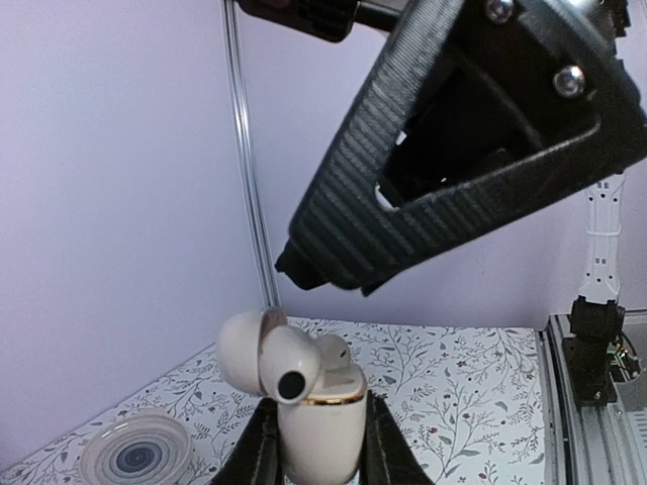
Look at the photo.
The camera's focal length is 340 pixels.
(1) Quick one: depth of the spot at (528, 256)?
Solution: 64 centimeters
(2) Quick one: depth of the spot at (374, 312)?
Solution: 85 centimeters
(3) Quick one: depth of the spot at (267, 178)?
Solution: 91 centimeters
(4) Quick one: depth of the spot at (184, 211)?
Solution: 74 centimeters
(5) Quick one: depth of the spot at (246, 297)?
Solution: 91 centimeters
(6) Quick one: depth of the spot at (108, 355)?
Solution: 55 centimeters
